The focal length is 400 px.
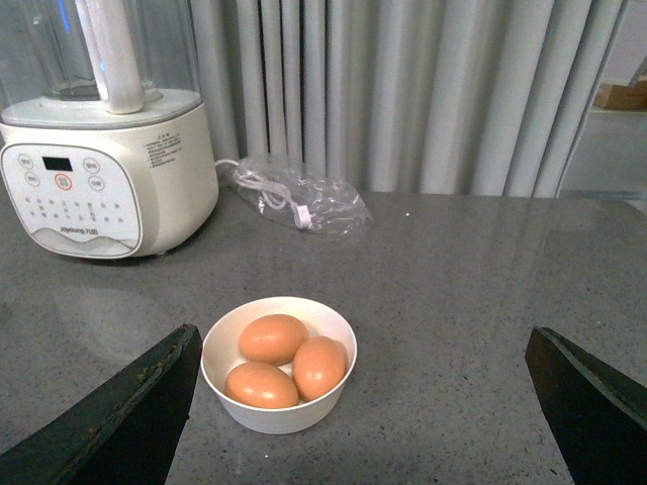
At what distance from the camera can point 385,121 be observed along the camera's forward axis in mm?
655

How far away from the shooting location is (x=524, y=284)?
0.470 metres

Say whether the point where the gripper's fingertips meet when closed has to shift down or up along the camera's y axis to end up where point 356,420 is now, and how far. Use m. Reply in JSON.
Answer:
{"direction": "down", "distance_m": 0.111}

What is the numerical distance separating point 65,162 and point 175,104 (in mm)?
139

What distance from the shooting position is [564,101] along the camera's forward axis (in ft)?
2.003

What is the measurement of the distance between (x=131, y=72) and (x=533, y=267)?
1.671 ft

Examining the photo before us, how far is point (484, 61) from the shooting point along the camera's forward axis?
0.607 metres

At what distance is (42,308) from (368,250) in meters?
0.378

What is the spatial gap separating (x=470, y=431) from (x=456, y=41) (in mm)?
522

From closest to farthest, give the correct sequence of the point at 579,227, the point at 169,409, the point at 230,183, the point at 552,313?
1. the point at 169,409
2. the point at 552,313
3. the point at 579,227
4. the point at 230,183

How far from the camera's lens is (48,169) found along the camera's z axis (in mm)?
412

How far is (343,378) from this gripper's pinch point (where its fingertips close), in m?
0.219

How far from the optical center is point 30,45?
1.426ft

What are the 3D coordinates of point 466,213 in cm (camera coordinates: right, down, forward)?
(22.7, -5.4, 63.9)

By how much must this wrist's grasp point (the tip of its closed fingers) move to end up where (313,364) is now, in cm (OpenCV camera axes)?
(-1.5, 6.5, 20.2)

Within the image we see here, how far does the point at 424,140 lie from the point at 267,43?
11.71 inches

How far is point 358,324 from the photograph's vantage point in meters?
0.403

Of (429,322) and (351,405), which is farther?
(429,322)

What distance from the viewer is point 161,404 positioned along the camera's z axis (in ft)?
0.268

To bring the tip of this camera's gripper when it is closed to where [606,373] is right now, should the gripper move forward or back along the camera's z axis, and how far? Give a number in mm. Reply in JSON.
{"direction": "back", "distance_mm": 21}

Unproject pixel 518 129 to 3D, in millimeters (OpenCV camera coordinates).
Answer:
(312, -189, 643)

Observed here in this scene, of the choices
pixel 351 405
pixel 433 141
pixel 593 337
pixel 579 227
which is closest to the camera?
pixel 351 405

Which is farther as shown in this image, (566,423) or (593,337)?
(593,337)

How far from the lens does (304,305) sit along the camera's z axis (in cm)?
35.9

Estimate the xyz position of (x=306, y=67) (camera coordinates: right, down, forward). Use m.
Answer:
(-0.025, -0.267, 0.593)

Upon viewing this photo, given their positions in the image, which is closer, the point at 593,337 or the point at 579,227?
the point at 593,337

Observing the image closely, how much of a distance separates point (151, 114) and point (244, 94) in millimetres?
230
